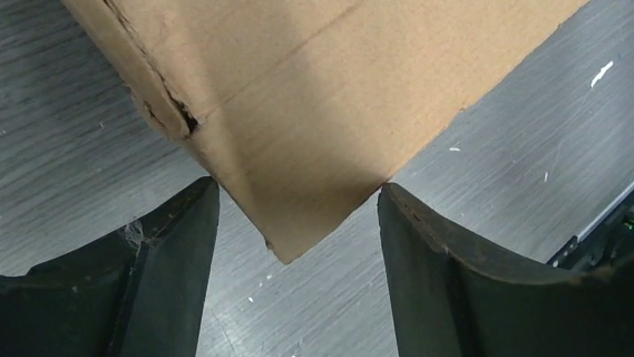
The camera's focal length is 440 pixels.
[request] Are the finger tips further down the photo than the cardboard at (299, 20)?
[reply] yep
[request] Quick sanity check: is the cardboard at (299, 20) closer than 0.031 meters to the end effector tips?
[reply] nope
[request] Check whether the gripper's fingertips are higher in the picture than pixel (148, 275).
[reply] yep
